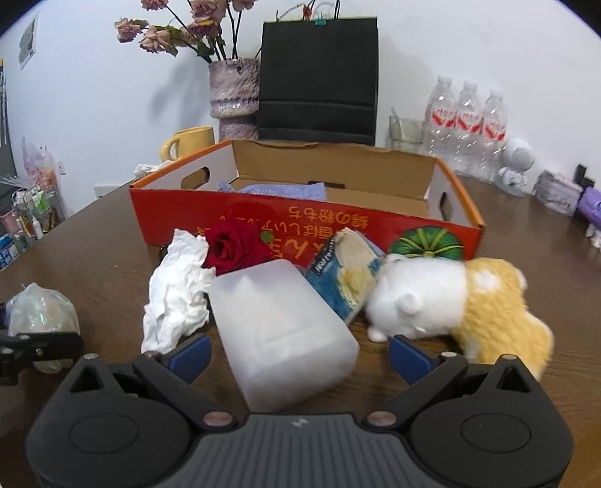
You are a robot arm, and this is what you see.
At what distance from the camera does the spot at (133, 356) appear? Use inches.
Somewhere near 6.6 inches.
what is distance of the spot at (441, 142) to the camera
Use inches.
20.4 inches from the camera.
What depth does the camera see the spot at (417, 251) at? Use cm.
The depth is 19.7 centimetres.
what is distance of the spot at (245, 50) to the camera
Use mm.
Roughly 556 millimetres.
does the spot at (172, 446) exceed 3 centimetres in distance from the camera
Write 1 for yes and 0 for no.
1
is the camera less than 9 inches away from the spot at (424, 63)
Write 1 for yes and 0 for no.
0
